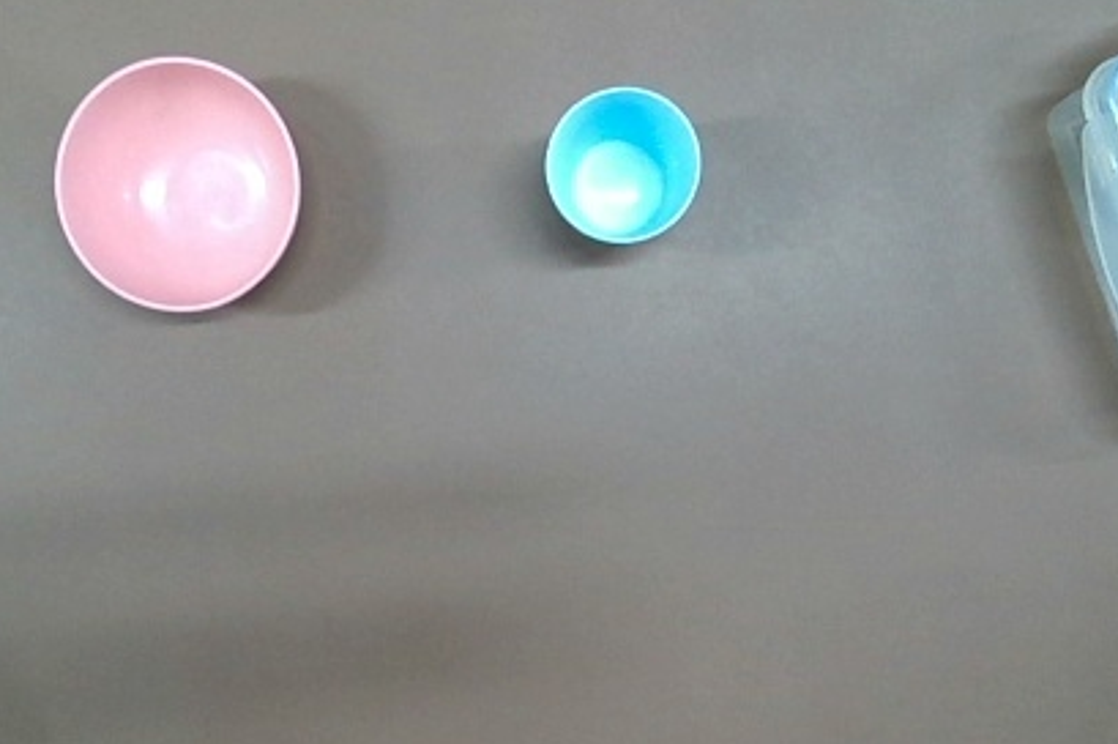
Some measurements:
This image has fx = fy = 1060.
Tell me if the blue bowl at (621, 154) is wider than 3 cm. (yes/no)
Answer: Yes
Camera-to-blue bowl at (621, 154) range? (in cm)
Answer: Roughly 59.7 cm
